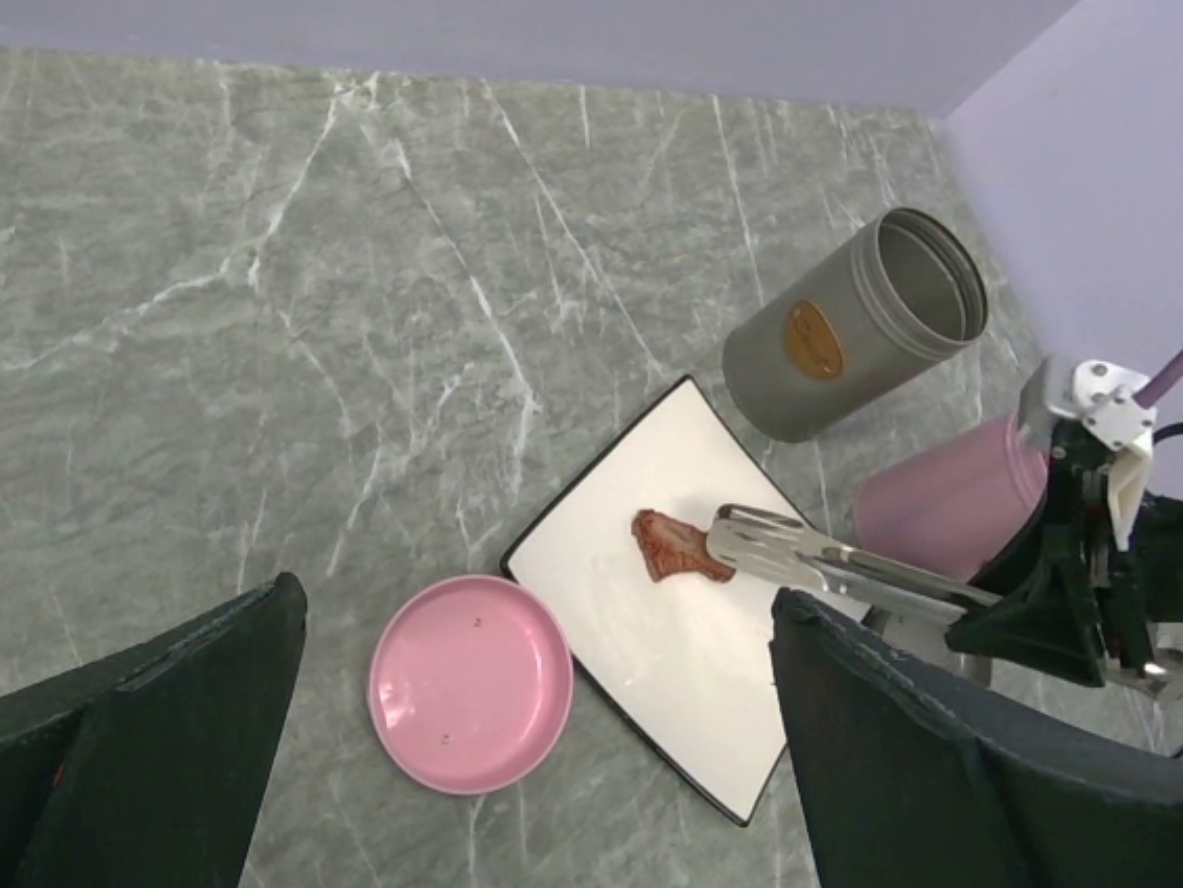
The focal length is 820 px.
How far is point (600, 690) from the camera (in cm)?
47.7
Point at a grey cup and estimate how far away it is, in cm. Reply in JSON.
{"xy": [893, 304], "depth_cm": 49.9}
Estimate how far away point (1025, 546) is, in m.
0.436
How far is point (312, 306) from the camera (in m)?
0.486
